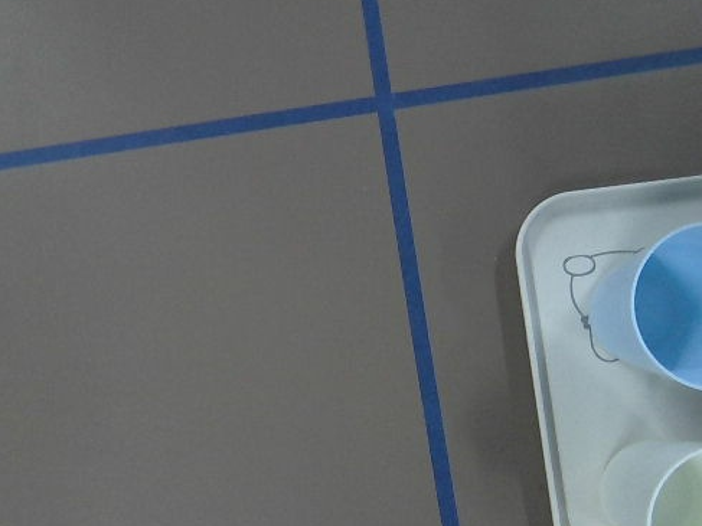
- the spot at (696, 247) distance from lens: 0.347m
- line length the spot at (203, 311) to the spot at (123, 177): 0.095m
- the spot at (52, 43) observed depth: 0.407m
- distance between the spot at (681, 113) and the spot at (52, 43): 0.380m
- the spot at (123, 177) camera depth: 0.400m
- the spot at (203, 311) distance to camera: 0.392m
